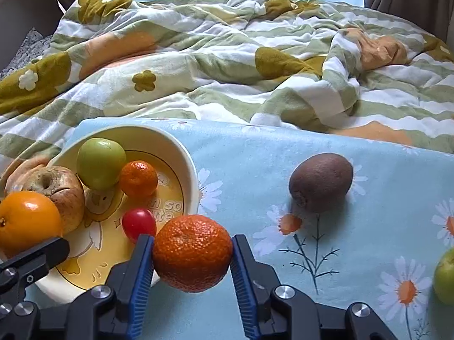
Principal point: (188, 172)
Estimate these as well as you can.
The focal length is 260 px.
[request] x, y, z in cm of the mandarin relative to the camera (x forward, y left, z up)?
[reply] [10.2, -0.2, -3.1]
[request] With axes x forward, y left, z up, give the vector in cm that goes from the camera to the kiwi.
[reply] [19.8, -10.9, -0.4]
